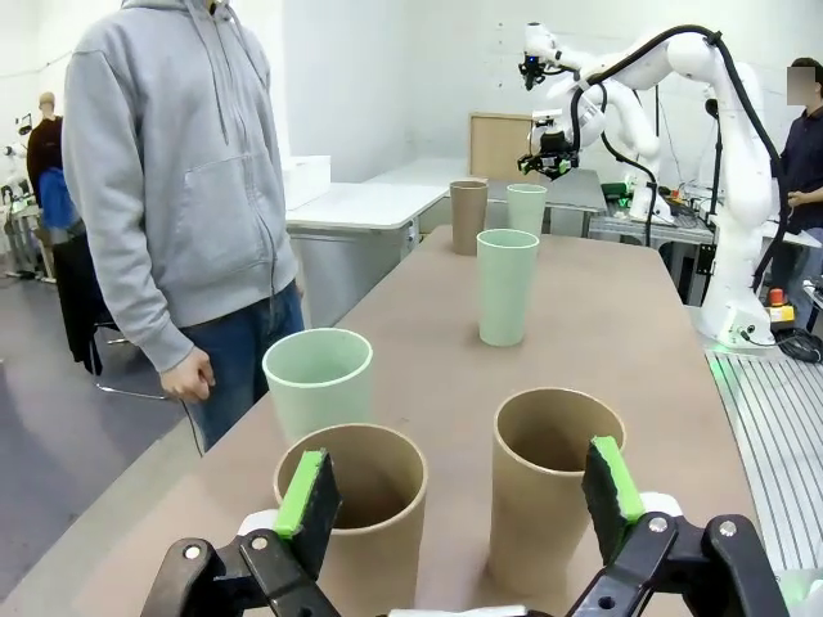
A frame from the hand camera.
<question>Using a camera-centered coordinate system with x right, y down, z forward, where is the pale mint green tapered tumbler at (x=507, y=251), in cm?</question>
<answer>[12.5, -8.8, 60.1]</answer>
